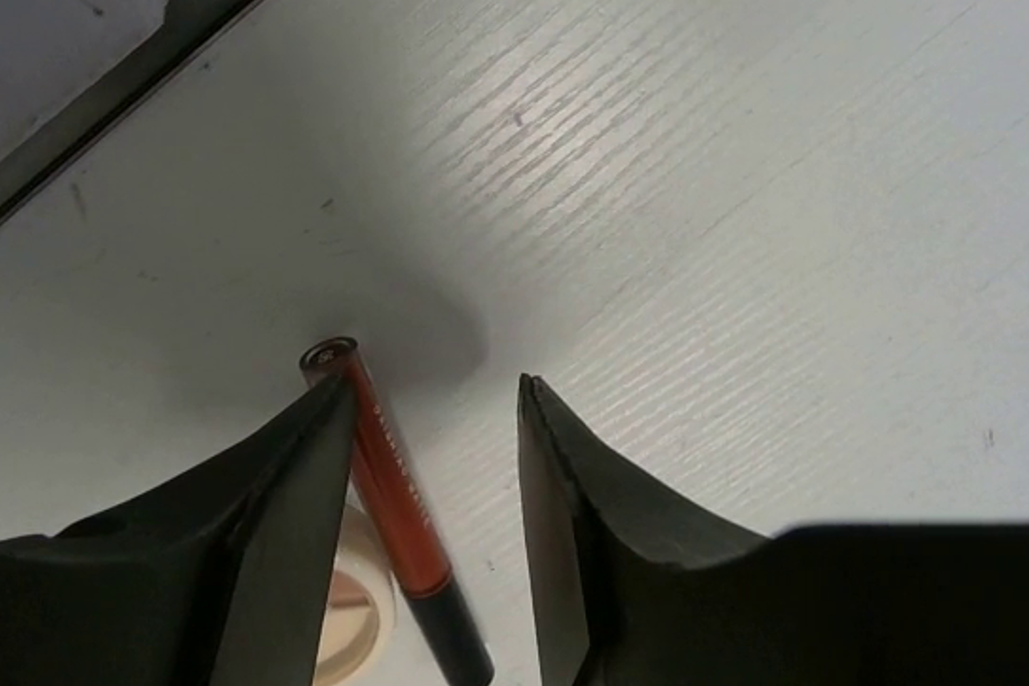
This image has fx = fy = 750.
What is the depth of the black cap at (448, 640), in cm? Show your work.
Physical size ≈ 1.3 cm
Edges: (430, 650), (476, 627)
Size in pixels = sqrt((476 - 430)^2 + (650 - 627)^2) = 51 px
Depth = focal length * physical size / size in pixels = 750 * 1.3 / 51 = 19.1 cm
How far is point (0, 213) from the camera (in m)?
0.138
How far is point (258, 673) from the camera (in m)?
0.084
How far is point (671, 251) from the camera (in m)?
0.165
